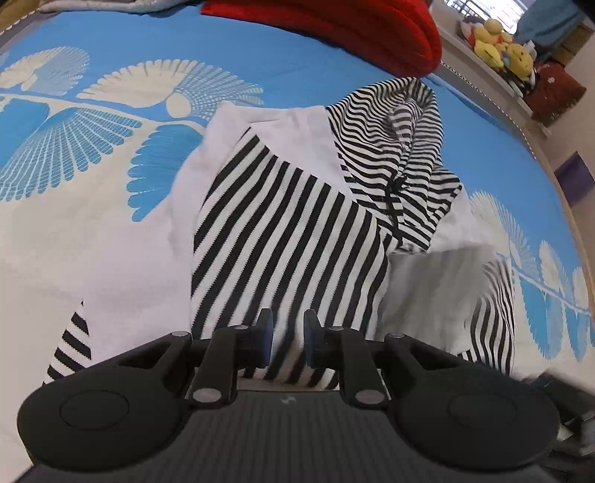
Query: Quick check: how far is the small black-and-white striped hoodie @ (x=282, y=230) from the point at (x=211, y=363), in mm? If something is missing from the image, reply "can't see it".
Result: 174
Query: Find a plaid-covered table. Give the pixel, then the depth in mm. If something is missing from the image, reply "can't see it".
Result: can't see it
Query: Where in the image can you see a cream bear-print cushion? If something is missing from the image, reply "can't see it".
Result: can't see it
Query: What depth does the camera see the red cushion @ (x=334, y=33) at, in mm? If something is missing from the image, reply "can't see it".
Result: 479
